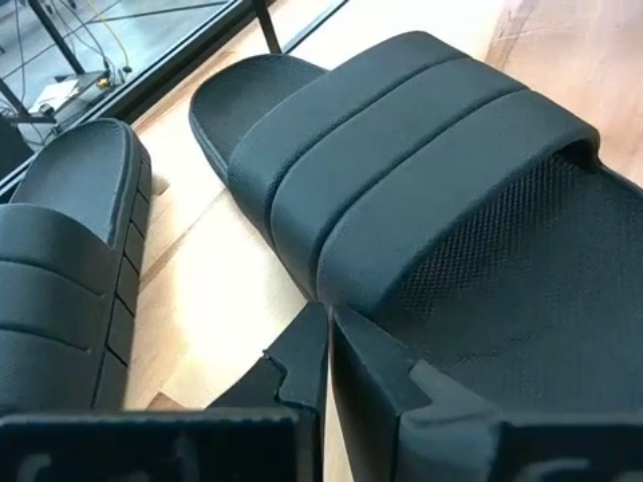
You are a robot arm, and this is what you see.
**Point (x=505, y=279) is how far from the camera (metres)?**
0.13 metres

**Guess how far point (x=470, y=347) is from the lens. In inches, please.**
5 inches

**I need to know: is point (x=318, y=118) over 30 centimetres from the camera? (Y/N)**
N

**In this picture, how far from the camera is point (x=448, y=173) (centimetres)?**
12 centimetres

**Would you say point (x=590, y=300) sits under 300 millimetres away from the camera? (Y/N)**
Y

